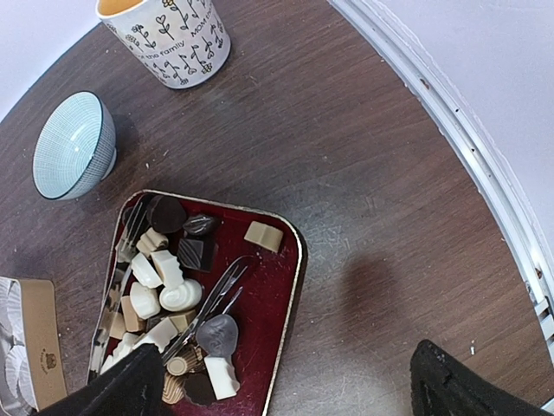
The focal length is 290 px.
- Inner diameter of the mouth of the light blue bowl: 10.5 cm
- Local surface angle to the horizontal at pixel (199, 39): 88 deg
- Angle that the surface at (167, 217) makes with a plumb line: 26 deg
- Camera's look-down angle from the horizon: 74 deg
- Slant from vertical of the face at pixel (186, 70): 1 deg
